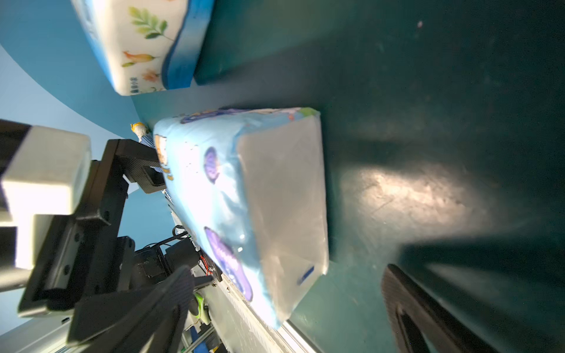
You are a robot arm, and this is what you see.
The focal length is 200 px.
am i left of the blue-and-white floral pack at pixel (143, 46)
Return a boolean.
False

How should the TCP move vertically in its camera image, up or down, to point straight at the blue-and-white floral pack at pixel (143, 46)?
Up

